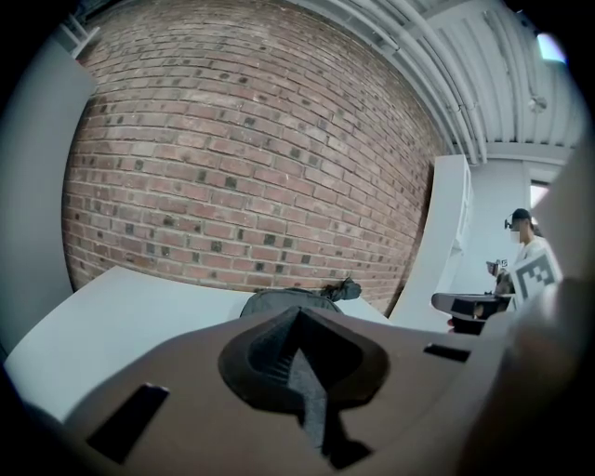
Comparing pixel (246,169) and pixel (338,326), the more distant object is pixel (246,169).
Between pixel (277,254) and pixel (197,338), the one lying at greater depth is pixel (277,254).
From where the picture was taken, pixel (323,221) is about 24 in away.
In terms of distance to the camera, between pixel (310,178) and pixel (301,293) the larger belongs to pixel (310,178).
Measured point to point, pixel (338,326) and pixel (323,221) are 22 in apart.
